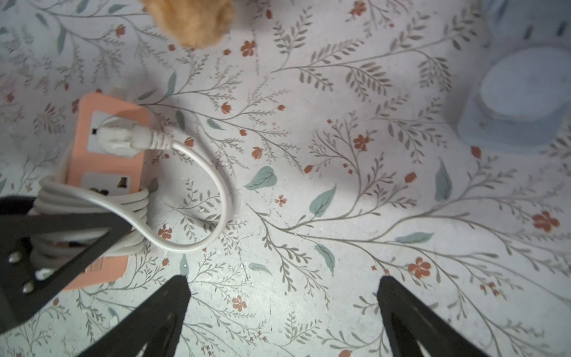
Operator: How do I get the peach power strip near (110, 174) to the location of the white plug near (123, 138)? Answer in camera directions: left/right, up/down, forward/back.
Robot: 1.7 cm to the right, then 3.0 cm up, then 0.6 cm back
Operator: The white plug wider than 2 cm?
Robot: Yes
